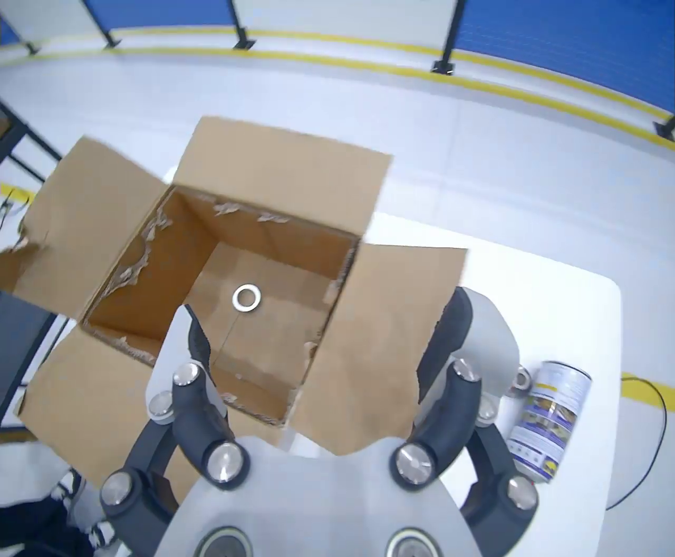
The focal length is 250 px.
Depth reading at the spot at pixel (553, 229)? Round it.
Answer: 114 centimeters.
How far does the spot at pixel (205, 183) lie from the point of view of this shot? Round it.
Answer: 36 centimeters.
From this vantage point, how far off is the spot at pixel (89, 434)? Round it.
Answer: 25 centimeters.
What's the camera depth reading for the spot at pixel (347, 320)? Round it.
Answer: 28 centimeters.
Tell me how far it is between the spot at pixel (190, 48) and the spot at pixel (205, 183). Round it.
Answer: 240 centimeters.
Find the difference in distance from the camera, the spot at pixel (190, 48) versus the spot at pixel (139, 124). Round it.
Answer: 25 centimeters.
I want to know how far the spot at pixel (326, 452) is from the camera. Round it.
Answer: 38 centimeters.
